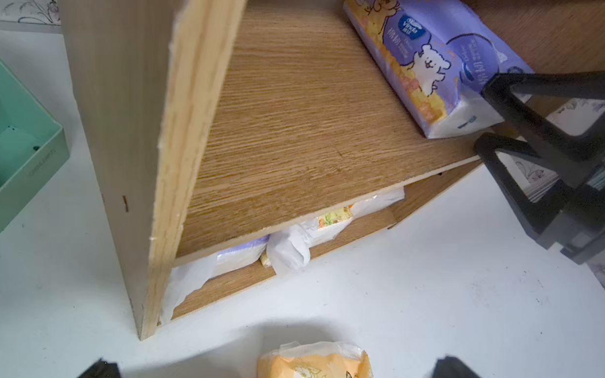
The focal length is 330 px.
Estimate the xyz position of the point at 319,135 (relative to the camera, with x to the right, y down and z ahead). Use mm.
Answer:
(11, -33, 219)

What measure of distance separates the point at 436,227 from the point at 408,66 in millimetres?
291

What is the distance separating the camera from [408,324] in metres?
0.39

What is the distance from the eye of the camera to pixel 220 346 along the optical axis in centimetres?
29.4

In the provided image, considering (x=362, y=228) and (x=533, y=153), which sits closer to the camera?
(x=533, y=153)

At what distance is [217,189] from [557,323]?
55.0cm

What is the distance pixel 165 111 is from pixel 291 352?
0.826 feet

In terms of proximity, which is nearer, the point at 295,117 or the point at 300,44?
the point at 295,117

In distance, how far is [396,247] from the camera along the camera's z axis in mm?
437

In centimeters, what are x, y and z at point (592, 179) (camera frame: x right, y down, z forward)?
(15.5, -0.5, 19.0)

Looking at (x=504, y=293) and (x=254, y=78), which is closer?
(x=254, y=78)

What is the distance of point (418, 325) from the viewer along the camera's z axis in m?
0.39

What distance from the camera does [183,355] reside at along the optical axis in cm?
27.8

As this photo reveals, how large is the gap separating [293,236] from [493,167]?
169 millimetres

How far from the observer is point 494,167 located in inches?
10.84

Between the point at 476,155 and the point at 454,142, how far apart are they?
0.02 metres

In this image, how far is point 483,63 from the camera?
24.2 centimetres

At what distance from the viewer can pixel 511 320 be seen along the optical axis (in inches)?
18.12

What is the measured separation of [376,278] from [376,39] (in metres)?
0.25

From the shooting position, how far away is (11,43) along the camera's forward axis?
0.35 m

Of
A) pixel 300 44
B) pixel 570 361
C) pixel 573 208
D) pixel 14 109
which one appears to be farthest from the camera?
pixel 570 361

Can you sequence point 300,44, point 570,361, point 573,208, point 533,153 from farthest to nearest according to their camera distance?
point 570,361 > point 300,44 > point 533,153 > point 573,208

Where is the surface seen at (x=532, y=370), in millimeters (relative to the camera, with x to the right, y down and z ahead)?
(284, 212, 433)
